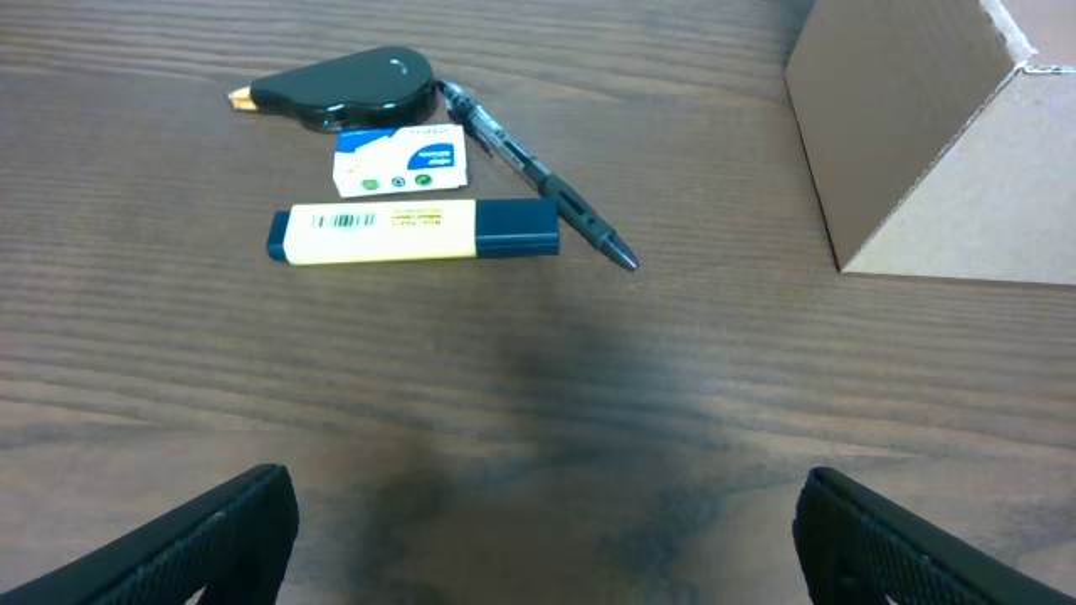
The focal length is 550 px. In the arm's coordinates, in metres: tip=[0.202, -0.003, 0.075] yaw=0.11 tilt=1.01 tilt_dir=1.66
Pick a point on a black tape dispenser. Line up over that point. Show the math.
Black tape dispenser: at (367, 89)
Spot straight below the gripper: (529, 560)
Offset right in the image ≈ -0.079 m
Offset up in the image ≈ 0.196 m
Image right, in the arm's axes = (cos(yaw), sin(yaw)) = (cos(0.11), sin(0.11)) = (0.994, 0.110)
Image up, in the arm's axes = (-sin(yaw), cos(yaw)) = (-0.110, 0.994)
Move = offset right · image right + offset up · image up = -0.079 · (0.994, 0.110) + 0.196 · (-0.110, 0.994) = (-0.100, 0.186) m
New position = tip + move = (0.202, -0.003) + (-0.100, 0.186) = (0.102, 0.183) m
Length of the move = √((-0.100)² + 0.186²) = 0.211 m
Lined up before the move (within 0.02 m)? 0.211 ≥ 0.02, so no
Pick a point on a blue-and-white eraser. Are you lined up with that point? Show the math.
Blue-and-white eraser: at (394, 160)
Spot straight below the gripper: (529, 560)
Offset right in the image ≈ -0.061 m
Offset up in the image ≈ 0.153 m
Image right, in the arm's axes = (cos(yaw), sin(yaw)) = (cos(0.11), sin(0.11)) = (0.994, 0.110)
Image up, in the arm's axes = (-sin(yaw), cos(yaw)) = (-0.110, 0.994)
Move = offset right · image right + offset up · image up = -0.061 · (0.994, 0.110) + 0.153 · (-0.110, 0.994) = (-0.077, 0.145) m
New position = tip + move = (0.202, -0.003) + (-0.077, 0.145) = (0.125, 0.142) m
Length of the move = √((-0.077)² + 0.145²) = 0.164 m
Lined up (within 0.02 m)? 0.164 ≥ 0.02, so no
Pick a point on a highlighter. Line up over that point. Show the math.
Highlighter: at (372, 232)
Spot straight below the gripper: (529, 560)
Offset right in the image ≈ -0.064 m
Offset up in the image ≈ 0.115 m
Image right, in the arm's axes = (cos(yaw), sin(yaw)) = (cos(0.11), sin(0.11)) = (0.994, 0.110)
Image up, in the arm's axes = (-sin(yaw), cos(yaw)) = (-0.110, 0.994)
Move = offset right · image right + offset up · image up = -0.064 · (0.994, 0.110) + 0.115 · (-0.110, 0.994) = (-0.076, 0.107) m
New position = tip + move = (0.202, -0.003) + (-0.076, 0.107) = (0.126, 0.104) m
Length of the move = √((-0.076)² + 0.107²) = 0.131 m
Lined up before the move (within 0.02 m)? 0.131 ≥ 0.02, so no
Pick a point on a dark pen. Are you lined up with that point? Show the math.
Dark pen: at (468, 115)
Spot straight below the gripper: (529, 560)
Offset right in the image ≈ -0.032 m
Offset up in the image ≈ 0.192 m
Image right, in the arm's axes = (cos(yaw), sin(yaw)) = (cos(0.11), sin(0.11)) = (0.994, 0.110)
Image up, in the arm's axes = (-sin(yaw), cos(yaw)) = (-0.110, 0.994)
Move = offset right · image right + offset up · image up = -0.032 · (0.994, 0.110) + 0.192 · (-0.110, 0.994) = (-0.053, 0.187) m
New position = tip + move = (0.202, -0.003) + (-0.053, 0.187) = (0.149, 0.184) m
Length of the move = √((-0.053)² + 0.187²) = 0.194 m
Lined up (within 0.02 m)? 0.194 ≥ 0.02, so no
